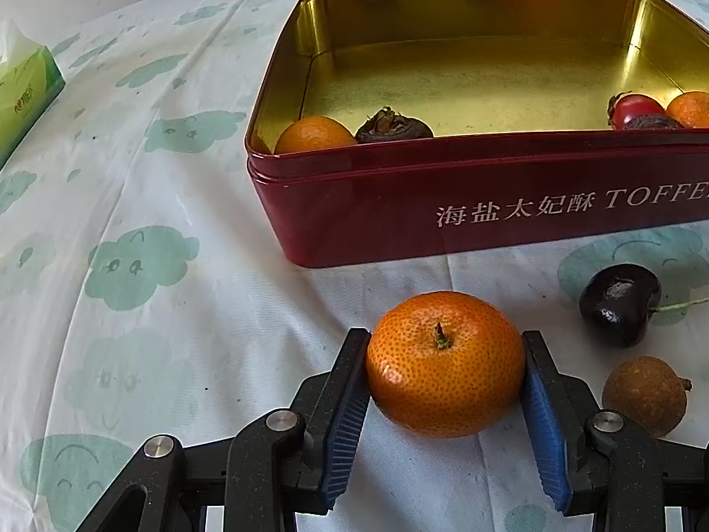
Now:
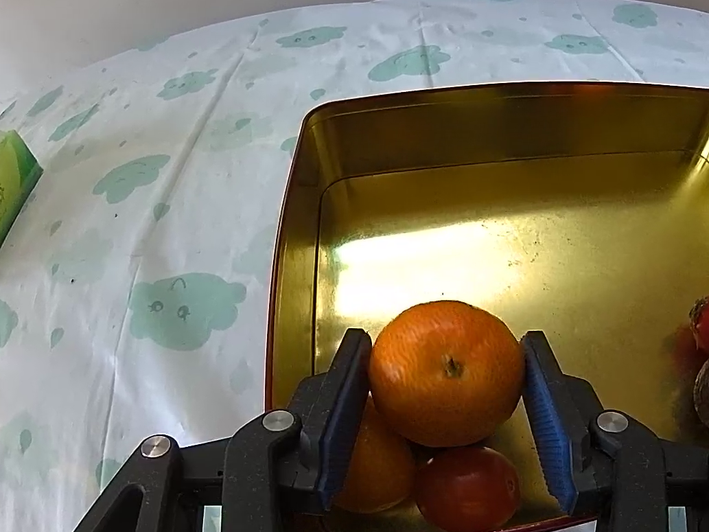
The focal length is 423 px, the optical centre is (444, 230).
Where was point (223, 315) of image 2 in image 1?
[225, 131]
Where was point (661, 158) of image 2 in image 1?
[595, 42]
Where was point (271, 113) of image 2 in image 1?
[274, 22]
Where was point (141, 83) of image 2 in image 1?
[158, 18]
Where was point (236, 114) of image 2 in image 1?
[244, 26]
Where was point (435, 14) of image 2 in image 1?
out of view
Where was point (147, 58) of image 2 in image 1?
[163, 2]
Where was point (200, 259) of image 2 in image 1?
[211, 103]
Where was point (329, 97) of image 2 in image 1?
hidden
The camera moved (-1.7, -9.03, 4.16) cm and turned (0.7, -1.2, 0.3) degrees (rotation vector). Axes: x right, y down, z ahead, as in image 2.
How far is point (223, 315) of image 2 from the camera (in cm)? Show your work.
Match in image 1: (225, 131)
Lens distortion: too large to triangulate
Depth ~ 16.8 cm
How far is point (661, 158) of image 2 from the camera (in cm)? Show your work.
Match in image 1: (595, 42)
Lens distortion: too large to triangulate
Depth ~ 23.0 cm
